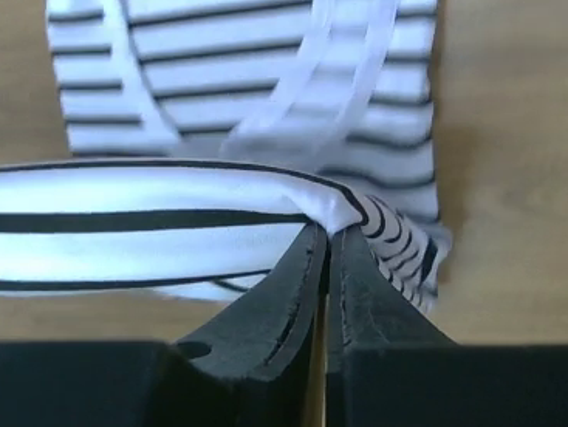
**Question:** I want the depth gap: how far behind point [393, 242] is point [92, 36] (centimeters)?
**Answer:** 11.5 cm.

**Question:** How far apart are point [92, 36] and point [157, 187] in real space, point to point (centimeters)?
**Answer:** 16.7 cm.

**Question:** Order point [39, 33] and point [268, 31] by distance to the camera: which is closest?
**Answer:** Point [268, 31].

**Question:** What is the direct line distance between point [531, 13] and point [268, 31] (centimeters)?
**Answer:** 11.3 cm.

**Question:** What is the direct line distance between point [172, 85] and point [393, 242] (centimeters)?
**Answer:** 15.4 cm.

